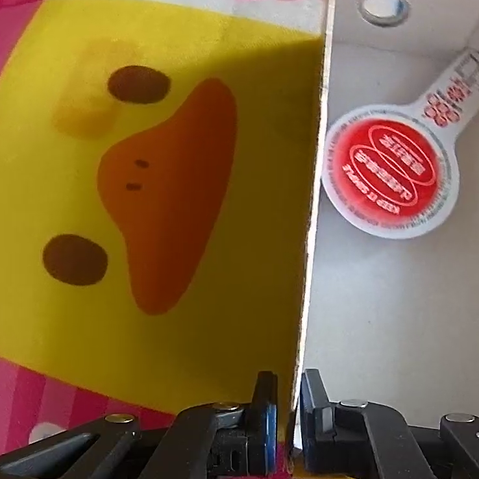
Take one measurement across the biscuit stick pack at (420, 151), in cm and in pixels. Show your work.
Real span ~ 5.0 cm
Opposite edges: (396, 105), (451, 209)
Span in the image = sqrt((451 - 396)**2 + (209 - 105)**2) = 118 px
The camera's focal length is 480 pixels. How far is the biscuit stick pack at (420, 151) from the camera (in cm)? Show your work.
Distance = focal length * real span / span in the image = 480 * 5.0 / 118 = 20.3 cm
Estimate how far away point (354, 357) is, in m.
0.197
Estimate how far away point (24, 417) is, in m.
0.187
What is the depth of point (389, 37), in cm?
19.3
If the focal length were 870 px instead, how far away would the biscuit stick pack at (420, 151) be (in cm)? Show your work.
Distance = focal length * real span / span in the image = 870 * 5.0 / 118 = 36.9 cm
